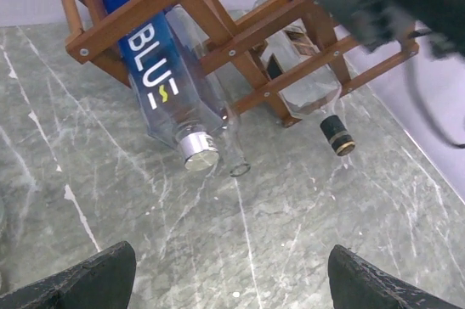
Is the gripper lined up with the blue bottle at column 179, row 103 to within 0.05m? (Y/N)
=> N
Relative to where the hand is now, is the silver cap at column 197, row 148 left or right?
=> Hmm, left.
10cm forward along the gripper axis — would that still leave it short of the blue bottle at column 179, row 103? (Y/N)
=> Y
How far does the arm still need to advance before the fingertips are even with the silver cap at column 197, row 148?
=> It's 0.165m.
